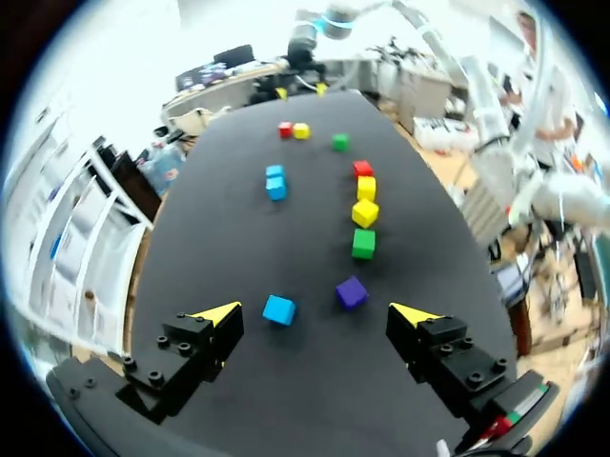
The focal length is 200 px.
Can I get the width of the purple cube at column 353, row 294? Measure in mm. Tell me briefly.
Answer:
Maybe 32 mm.
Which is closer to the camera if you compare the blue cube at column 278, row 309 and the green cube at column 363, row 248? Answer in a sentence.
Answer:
The blue cube is the nearer one.
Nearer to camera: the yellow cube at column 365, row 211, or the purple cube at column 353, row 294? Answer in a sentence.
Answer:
The purple cube is the nearer one.
